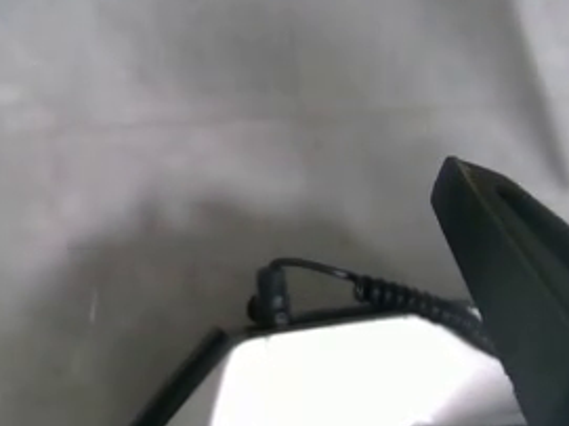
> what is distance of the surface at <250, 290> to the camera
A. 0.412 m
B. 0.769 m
B.
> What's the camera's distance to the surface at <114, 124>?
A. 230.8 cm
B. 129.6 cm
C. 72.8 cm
C.
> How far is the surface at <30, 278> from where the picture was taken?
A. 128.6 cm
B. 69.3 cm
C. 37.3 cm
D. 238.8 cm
B.
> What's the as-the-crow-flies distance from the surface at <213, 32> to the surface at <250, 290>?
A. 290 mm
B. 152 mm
A.
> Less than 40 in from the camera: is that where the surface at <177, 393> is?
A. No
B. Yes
B.
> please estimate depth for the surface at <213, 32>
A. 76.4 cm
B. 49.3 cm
A.
